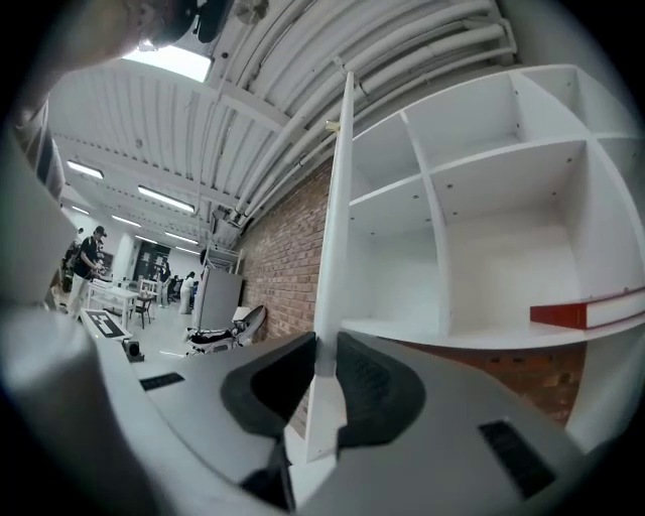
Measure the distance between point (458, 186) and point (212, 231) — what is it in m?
4.545

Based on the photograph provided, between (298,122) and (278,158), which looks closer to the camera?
(298,122)

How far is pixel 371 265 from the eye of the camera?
1.824ft

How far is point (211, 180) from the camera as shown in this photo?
2.057 meters

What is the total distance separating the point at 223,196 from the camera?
2.409 metres

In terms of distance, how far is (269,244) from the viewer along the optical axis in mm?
1739

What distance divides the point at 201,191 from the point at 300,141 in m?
2.281

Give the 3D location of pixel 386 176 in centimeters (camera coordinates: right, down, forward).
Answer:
(27.4, -36.8, 61.6)

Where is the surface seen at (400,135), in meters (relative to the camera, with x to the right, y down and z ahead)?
(0.268, -0.441, 0.427)

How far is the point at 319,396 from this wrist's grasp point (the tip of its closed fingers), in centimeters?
40.6

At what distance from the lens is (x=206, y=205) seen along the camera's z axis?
2638 millimetres

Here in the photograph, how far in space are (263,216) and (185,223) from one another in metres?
2.597

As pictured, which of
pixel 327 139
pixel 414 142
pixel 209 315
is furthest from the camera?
pixel 209 315

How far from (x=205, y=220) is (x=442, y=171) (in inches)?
176.25

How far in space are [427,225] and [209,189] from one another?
10.605 ft

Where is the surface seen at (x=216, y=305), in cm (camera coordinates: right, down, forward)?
(-152.3, 66.3, 179.9)

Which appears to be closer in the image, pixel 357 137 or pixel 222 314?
pixel 357 137

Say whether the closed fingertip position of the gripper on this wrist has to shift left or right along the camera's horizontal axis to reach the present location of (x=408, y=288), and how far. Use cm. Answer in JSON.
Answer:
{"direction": "right", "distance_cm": 27.4}

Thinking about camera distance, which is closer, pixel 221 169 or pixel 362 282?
pixel 362 282

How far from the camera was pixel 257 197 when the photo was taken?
6.062 feet

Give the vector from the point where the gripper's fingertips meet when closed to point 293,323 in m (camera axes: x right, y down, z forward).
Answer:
(-0.214, 0.394, 0.884)

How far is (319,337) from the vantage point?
10.7 cm

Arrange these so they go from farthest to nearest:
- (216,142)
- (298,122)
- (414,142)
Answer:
1. (216,142)
2. (298,122)
3. (414,142)

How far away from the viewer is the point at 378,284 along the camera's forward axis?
533mm

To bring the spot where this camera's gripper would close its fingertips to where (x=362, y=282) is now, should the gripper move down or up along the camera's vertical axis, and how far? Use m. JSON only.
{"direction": "down", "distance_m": 0.031}

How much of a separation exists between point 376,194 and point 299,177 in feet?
5.028

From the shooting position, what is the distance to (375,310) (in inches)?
20.21
